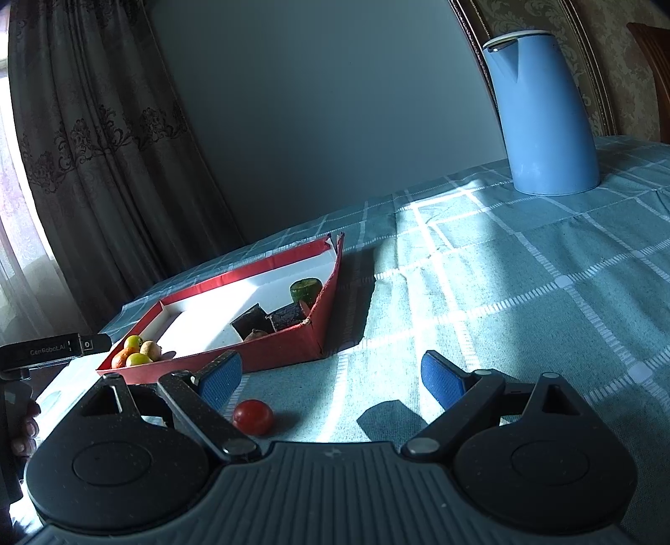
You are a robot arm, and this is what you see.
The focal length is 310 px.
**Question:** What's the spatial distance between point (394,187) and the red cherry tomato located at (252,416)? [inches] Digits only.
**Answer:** 42.3

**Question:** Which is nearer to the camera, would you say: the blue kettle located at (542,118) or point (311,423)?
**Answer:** point (311,423)

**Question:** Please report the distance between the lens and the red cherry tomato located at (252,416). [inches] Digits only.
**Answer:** 7.2

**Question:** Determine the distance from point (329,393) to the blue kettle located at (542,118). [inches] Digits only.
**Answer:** 15.9

